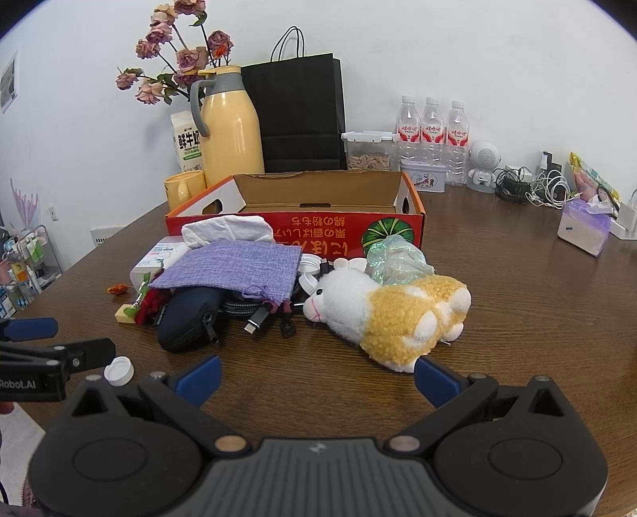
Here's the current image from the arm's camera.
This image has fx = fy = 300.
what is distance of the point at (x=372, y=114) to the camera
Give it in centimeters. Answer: 67cm.
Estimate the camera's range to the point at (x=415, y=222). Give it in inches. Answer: The point at (x=415, y=222) sits about 12in away.
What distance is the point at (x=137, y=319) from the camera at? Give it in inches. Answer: About 10in from the camera.
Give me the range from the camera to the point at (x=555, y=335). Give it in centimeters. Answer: The depth is 23cm.
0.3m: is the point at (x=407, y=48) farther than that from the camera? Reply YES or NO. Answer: YES.
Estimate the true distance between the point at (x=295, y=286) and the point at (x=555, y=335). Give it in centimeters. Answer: Around 27cm.
